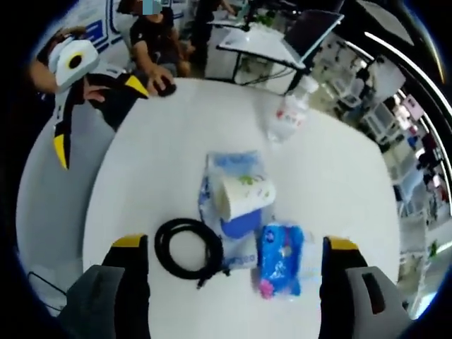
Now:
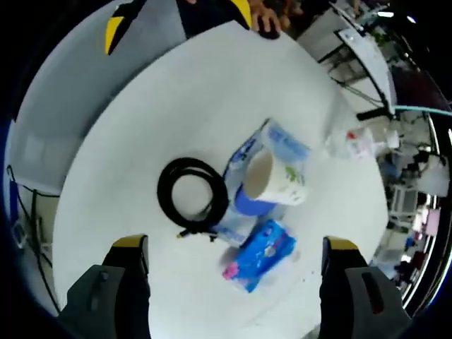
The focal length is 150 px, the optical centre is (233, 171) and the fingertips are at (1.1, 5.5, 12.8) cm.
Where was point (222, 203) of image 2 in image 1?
[216, 242]
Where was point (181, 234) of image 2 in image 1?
[199, 284]
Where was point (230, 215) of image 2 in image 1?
[229, 246]
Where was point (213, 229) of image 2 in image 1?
[223, 265]
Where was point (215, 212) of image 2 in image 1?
[214, 252]
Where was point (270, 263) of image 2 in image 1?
[296, 259]
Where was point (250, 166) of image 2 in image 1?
[216, 198]
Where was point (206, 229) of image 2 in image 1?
[217, 268]
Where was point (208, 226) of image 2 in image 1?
[217, 265]
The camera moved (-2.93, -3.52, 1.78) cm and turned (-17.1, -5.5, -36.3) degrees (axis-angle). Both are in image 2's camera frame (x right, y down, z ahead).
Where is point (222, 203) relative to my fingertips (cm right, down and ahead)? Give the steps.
In image 1: (216, 242)
Lens distortion: too large to triangulate
Depth by eye ≈ 21.1 cm
Right of the camera = (x - centre x) · depth / focal length = (222 - 233) · 21.1 / 150 = -1.5 cm
Down from the camera = (y - centre y) · depth / focal length = (203 - 171) · 21.1 / 150 = 4.5 cm
Offset = (right, down, depth) - fingertips = (-1.5, 4.5, 21.1) - (1.1, 5.5, 12.8) = (-2.6, -1.0, 8.3) cm
If I closed now, would that point be between the fingertips? no
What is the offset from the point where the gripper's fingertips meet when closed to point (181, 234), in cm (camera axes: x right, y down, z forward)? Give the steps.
In image 1: (199, 284)
Lens distortion: too large to triangulate
Depth by eye ≈ 19.6 cm
Right of the camera ≈ -7.5 cm
Down from the camera ≈ 9.2 cm
Offset = (right, down, depth) - fingertips = (-7.5, 9.2, 19.6) - (1.1, 5.5, 12.8) = (-8.6, 3.7, 6.8) cm
If I closed now, would that point be between the fingertips? no
